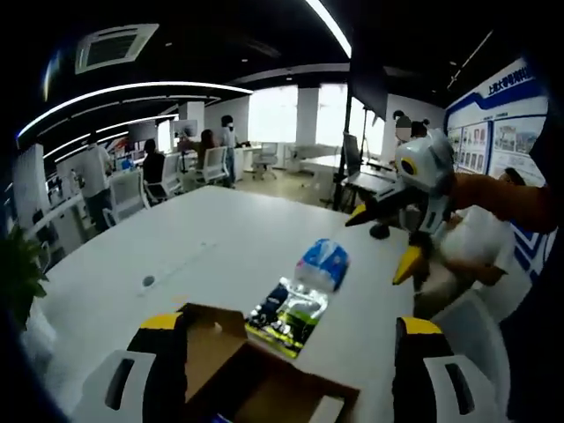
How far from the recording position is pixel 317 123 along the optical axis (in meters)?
4.009

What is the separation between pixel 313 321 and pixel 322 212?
0.528 m

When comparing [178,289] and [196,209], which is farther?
[196,209]

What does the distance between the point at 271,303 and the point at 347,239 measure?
0.353 m

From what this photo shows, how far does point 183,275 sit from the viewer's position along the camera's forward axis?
41.3cm

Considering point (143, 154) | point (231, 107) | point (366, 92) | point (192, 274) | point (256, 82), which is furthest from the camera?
point (231, 107)

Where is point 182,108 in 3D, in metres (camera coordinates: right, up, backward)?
(-3.321, 3.735, -4.023)

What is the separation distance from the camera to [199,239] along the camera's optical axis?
0.566m

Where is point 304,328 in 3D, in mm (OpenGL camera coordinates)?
(23, -179, -311)

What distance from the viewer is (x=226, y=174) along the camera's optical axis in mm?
2846

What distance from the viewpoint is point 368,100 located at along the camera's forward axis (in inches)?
26.71

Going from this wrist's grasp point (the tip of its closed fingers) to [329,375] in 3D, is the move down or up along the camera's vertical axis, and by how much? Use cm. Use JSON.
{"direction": "down", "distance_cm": 18.2}

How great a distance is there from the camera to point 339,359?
254mm

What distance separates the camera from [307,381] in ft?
0.599

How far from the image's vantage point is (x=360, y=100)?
0.616 metres

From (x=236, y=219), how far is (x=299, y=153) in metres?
4.251

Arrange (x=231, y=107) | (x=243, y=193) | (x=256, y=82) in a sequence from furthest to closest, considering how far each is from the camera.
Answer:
1. (x=231, y=107)
2. (x=256, y=82)
3. (x=243, y=193)

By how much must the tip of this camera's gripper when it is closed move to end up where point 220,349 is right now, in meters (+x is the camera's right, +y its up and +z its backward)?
(-0.091, -0.105, -0.072)

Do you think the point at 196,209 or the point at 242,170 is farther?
the point at 242,170

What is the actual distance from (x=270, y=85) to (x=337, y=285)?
542.0 centimetres

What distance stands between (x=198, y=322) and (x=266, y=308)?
13.8cm

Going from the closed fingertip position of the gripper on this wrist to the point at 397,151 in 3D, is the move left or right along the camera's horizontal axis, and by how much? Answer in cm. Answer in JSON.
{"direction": "right", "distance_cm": 14.5}

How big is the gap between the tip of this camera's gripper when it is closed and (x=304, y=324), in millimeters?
233

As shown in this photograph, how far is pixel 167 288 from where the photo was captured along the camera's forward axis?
36.6 centimetres

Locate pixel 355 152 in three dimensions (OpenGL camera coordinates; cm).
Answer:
(36.8, 45.3, -96.2)

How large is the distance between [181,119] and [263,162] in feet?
10.587

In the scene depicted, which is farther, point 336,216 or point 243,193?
point 243,193
